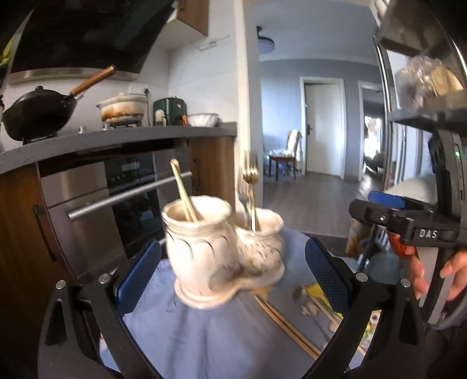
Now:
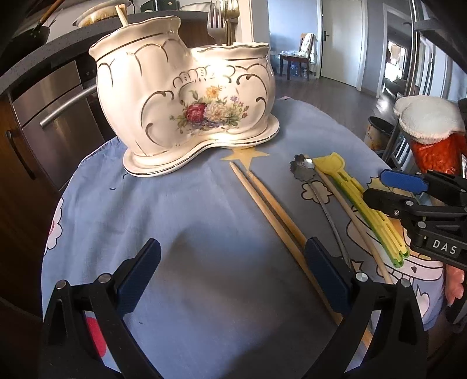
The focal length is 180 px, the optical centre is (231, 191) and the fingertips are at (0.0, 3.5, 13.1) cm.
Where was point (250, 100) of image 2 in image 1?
[271, 264]
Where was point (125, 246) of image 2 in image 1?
[194, 352]
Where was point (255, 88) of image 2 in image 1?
[275, 256]
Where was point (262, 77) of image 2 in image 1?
[279, 249]
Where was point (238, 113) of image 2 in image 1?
[263, 272]
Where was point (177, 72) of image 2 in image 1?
[232, 252]
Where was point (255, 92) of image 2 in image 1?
[274, 258]
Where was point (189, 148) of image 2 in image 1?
[229, 290]
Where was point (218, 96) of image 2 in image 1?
[252, 263]
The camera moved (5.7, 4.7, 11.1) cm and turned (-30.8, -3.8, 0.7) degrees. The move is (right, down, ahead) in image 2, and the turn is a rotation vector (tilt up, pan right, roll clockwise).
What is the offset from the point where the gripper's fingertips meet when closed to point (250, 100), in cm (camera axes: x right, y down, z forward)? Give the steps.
Same point in image 1: (271, 264)
Lens distortion: too large to triangulate
Depth ≈ 14.3 cm
Right of the camera ≈ 1.7 cm
Down from the camera ≈ -8.0 cm
Offset = (right, down, depth) − fingertips = (1.7, -8.0, 14.3) − (0.0, 3.5, 13.1) = (1.7, -11.5, 1.2) cm
Is that point where the fingertips would close? no
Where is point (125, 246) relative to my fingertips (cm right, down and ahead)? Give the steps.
Same point in image 1: (194, 352)
Lens distortion: significant, but it mostly cancels in the depth
With the camera's turn undone = (194, 352) rotated by (30.8, 3.8, -0.7) degrees = (215, 226)
Parallax in x = 215 − 125 = 90 px
Pixels from centre = 215 − 231 = -16 px
Depth = (focal length × move right − pixels from centre × move ahead) ÷ parallax = (180 × 5.7 − (-16) × 11.1) ÷ 90 = (1026 − (-177.6)) ÷ 90 = 1203.6 ÷ 90 = 13.4 cm
Right of the camera ≈ -9.3 cm
Down from the camera ≈ 4.9 cm
Offset = (right, down, depth) − fingertips = (-9.3, 4.9, 13.4) − (0.0, 3.5, 13.1) = (-9.3, 1.4, 0.3) cm
Is that point where the fingertips would close? no
